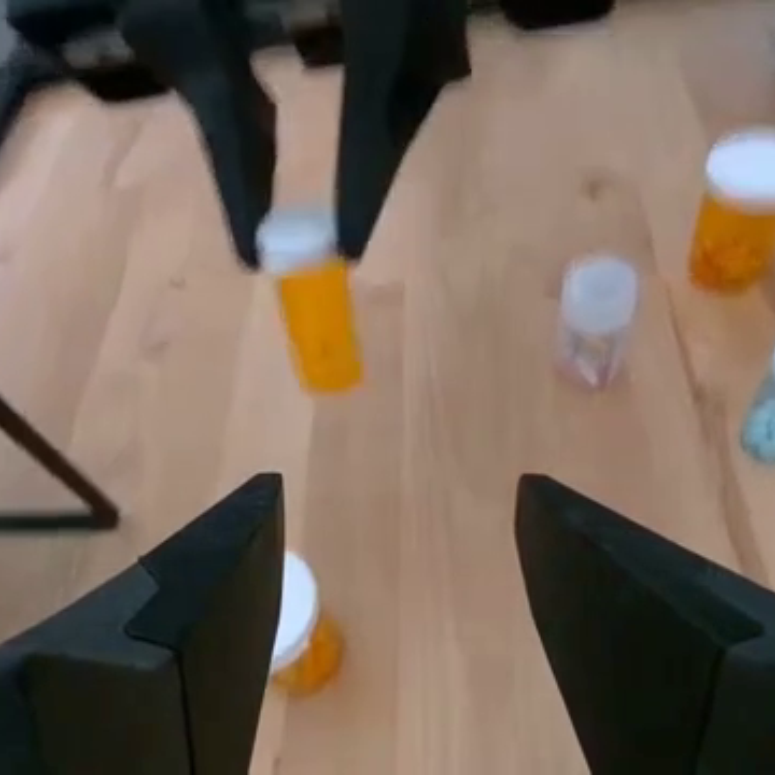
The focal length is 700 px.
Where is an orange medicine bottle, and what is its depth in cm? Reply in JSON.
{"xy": [298, 233], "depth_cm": 19.4}
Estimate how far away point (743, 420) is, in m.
0.319
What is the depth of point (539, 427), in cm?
33.9
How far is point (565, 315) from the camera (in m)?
0.319
